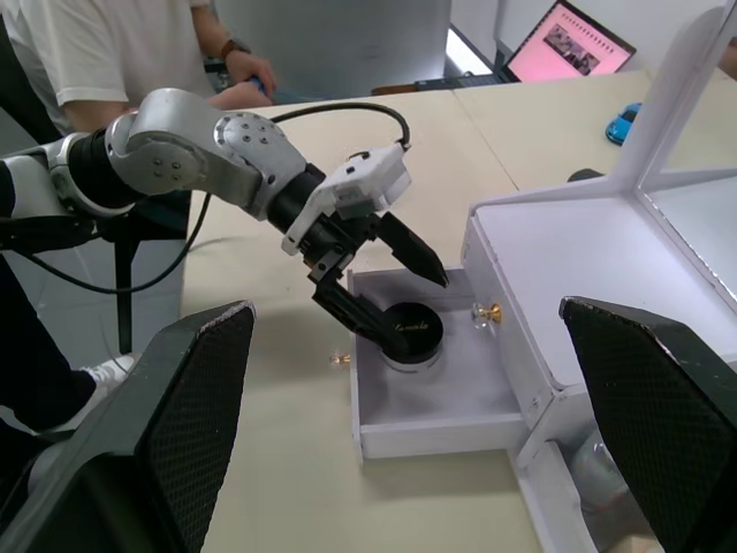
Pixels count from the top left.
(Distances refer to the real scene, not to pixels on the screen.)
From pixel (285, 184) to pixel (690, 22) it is twenty-seven centimetres.
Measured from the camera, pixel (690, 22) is twenty-five centimetres away.
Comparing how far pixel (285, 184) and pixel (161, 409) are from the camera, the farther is pixel (285, 184).
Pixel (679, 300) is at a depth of twenty-nine centimetres.
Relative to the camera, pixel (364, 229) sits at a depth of thirty-two centimetres.
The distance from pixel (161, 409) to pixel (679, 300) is thirty-three centimetres.
